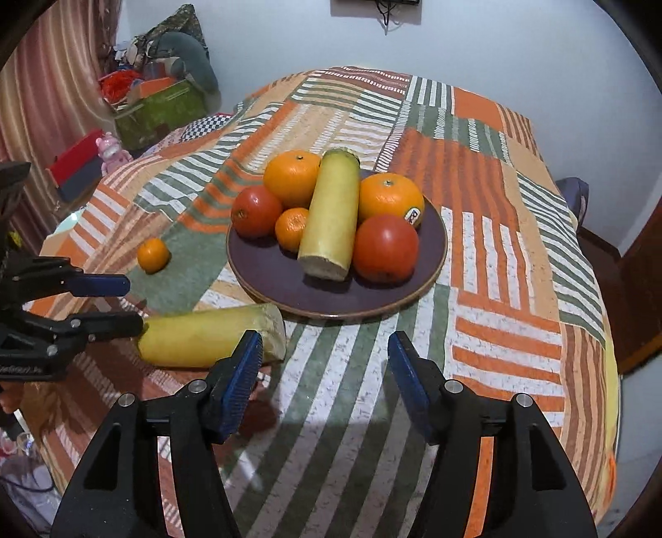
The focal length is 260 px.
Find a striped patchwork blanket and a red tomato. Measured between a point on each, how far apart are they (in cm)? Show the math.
Striped patchwork blanket: at (513, 316), depth: about 16.3 cm
Red tomato: at (256, 212), depth: about 19.8 cm
Offset across the image: about 22.5 cm
Depth offset = 19.8 - 16.3 = 3.5 cm
Straight-line distance = sqrt(offset across the image^2 + depth offset^2) = sqrt(22.5^2 + 3.5^2) = 22.8 cm
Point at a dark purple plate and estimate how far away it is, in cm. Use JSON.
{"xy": [272, 275], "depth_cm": 19.8}
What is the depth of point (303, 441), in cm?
12.3
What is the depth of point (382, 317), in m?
0.170
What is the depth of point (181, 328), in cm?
14.2
